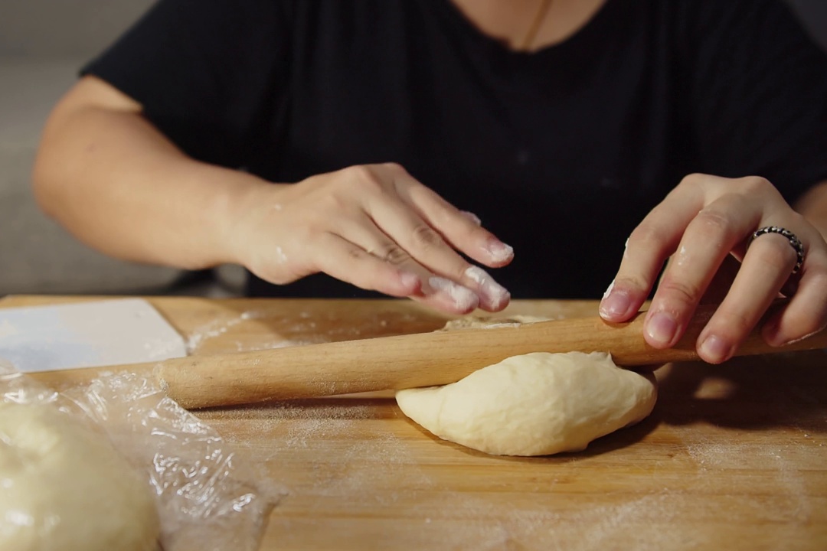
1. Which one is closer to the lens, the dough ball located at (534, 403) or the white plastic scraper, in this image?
Closer: the dough ball
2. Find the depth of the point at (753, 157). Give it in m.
The depth is 0.651 metres.
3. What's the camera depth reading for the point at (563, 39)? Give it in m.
Maybe 0.643 metres.
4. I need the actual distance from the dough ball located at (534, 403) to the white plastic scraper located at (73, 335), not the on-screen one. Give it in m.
My estimate is 0.277 metres.
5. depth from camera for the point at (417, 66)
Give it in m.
0.656 metres from the camera.
